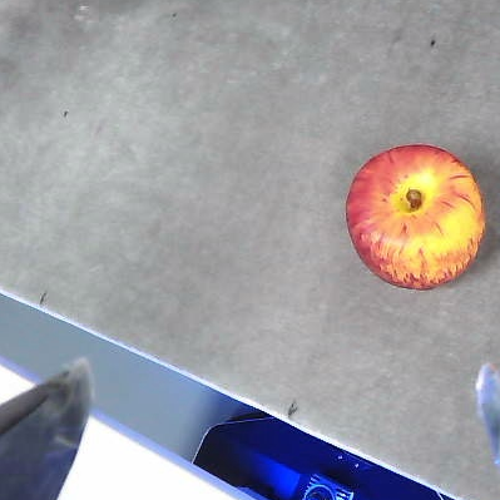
1. How far must the arm move sideways so the gripper is aligned with the apple near (414, 201), in millimeters? Answer in JSON. Positive means right.
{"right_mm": 62}
2. find the forward offset of the apple near (414, 201) from the fingertips along the approach axis
(in millimeters) Answer in JSON.
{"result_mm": 159}
3. on the wrist cam picture how far up or down is the apple near (414, 201) from where the fingers aim
(in millimeters) Answer in JSON. Count down as positive.
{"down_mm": -4}
